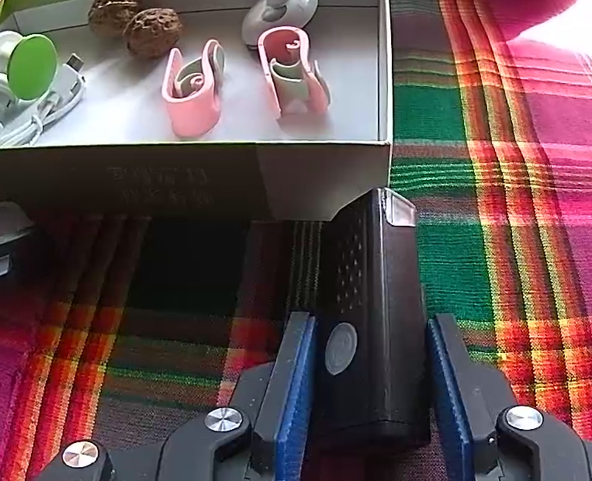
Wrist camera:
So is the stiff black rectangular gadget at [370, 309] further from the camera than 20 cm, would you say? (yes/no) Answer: No.
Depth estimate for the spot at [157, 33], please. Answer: Roughly 20.4 cm from the viewpoint.
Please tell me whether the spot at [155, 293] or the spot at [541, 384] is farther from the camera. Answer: The spot at [155, 293] is farther.
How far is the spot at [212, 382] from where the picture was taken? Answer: The camera is 12.7 cm from the spot at [212, 382].
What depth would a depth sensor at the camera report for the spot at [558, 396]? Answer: Roughly 11.1 cm from the viewpoint.
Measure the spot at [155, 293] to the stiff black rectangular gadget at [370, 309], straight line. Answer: They're about 7.3 cm apart.
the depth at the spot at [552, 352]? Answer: Around 11.9 cm.
